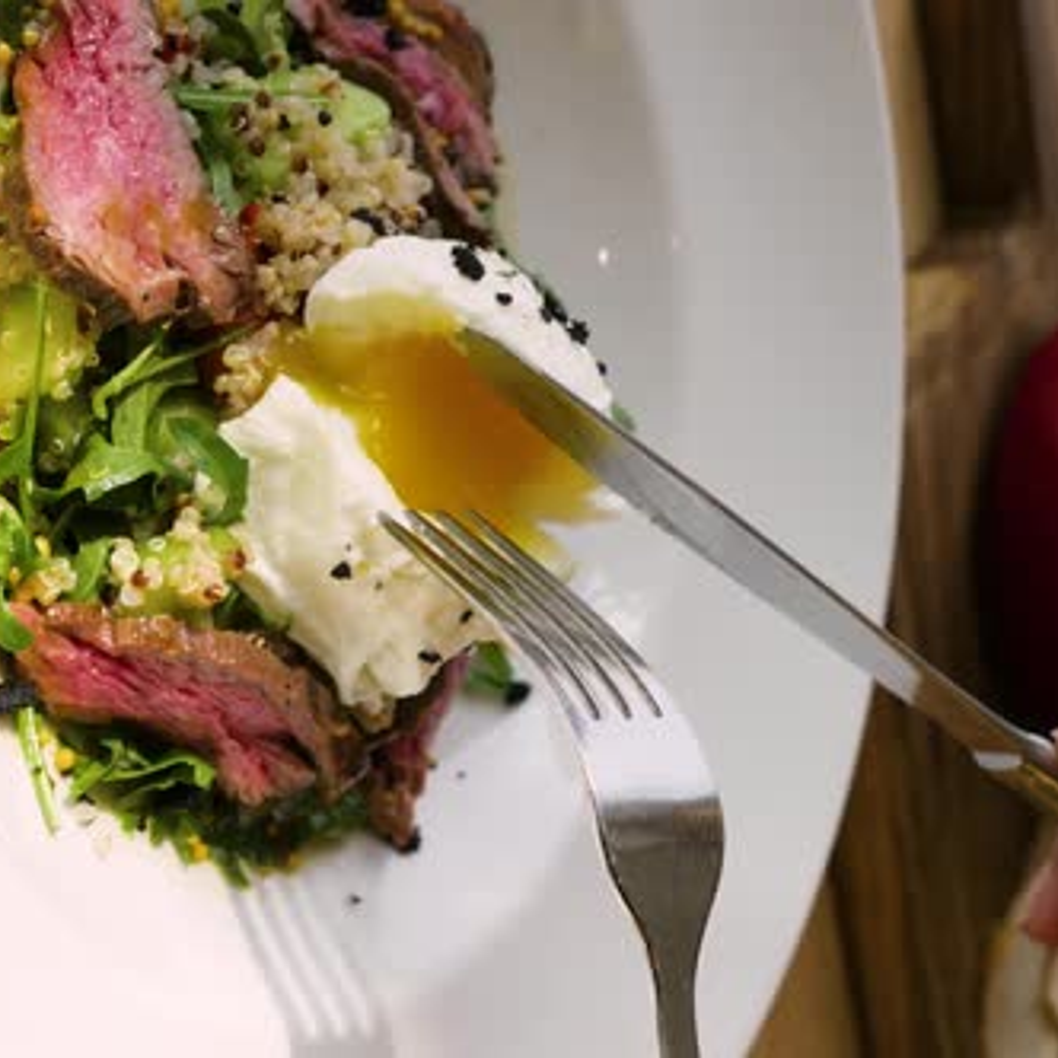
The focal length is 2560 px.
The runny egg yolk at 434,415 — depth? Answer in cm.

42.5

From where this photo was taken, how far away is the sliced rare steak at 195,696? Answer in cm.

40.2

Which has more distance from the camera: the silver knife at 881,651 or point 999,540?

point 999,540

